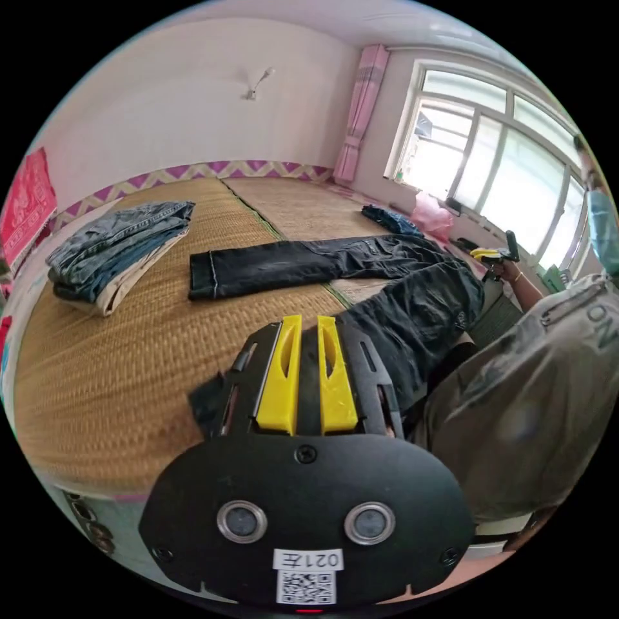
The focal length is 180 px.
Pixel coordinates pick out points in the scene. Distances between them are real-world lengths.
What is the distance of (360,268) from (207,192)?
4.200 feet

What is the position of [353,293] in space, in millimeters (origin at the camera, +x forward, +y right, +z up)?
(481, 113, 60)

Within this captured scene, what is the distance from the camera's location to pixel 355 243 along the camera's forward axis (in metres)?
0.71

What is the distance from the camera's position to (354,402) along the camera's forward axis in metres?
0.07

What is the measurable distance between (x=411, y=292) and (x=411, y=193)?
6.683ft

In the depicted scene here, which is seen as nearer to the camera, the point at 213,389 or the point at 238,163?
the point at 213,389

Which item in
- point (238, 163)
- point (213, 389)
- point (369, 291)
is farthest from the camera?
point (238, 163)

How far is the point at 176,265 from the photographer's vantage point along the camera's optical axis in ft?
1.36

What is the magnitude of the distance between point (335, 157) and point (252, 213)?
99.89 inches

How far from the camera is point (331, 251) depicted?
61.4 cm

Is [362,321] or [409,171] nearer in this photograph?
[362,321]

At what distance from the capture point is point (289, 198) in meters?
1.14

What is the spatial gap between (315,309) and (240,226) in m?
0.49

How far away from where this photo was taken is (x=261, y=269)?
0.46m

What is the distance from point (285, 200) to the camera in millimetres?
1083

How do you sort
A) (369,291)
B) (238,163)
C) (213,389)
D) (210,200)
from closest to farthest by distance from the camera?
(213,389) < (369,291) < (210,200) < (238,163)

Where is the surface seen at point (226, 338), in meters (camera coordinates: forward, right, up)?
(0.304, -0.152, -0.040)

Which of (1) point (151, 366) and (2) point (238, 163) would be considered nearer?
(1) point (151, 366)

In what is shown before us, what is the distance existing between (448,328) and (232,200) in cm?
122.1

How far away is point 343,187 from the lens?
2.24m

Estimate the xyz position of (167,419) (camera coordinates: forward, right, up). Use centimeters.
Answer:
(18.7, -20.9, -15.0)

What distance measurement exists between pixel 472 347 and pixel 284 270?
883 millimetres

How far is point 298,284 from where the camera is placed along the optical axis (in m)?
0.45
